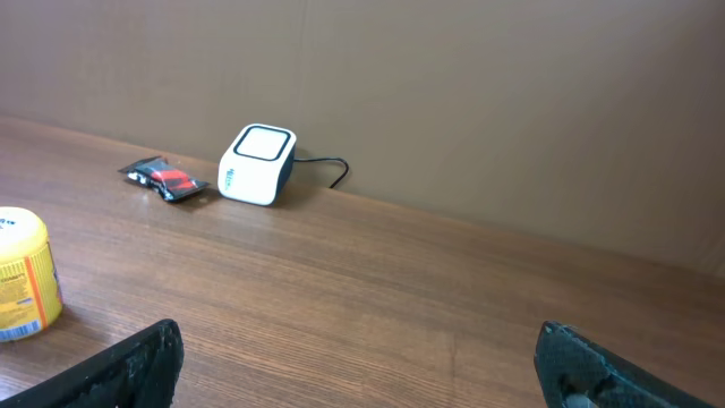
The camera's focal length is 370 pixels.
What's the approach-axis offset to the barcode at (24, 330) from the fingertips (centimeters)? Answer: 13.9cm.
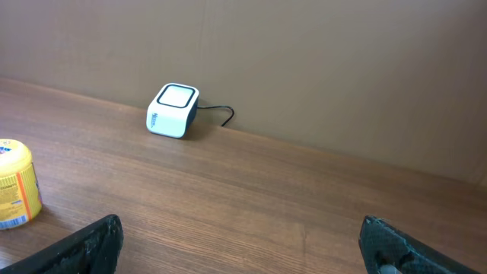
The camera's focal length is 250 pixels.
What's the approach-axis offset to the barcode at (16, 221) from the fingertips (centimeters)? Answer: 13.9cm.
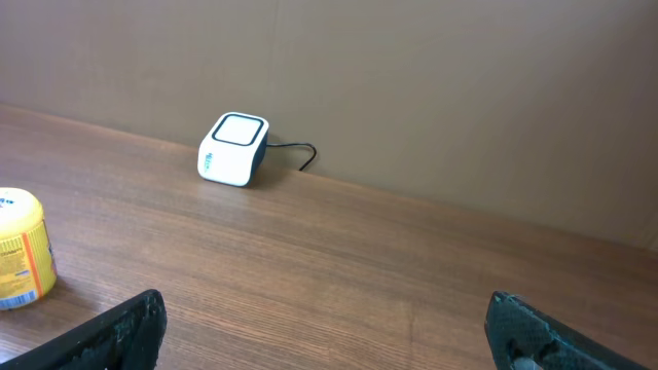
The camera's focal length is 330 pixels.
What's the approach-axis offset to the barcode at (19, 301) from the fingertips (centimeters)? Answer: 13.8cm.
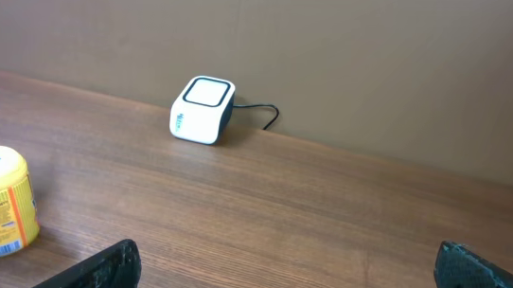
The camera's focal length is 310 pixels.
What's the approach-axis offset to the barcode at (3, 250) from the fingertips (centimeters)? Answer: 13.7cm.
